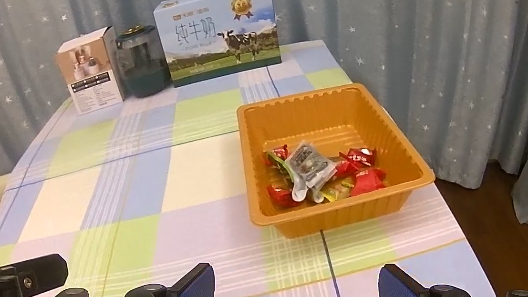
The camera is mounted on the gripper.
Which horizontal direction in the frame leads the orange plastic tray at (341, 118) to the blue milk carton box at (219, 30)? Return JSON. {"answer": "left"}
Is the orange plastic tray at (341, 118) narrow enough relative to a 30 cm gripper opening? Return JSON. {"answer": true}
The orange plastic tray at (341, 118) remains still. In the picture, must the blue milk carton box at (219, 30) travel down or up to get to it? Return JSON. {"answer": "down"}
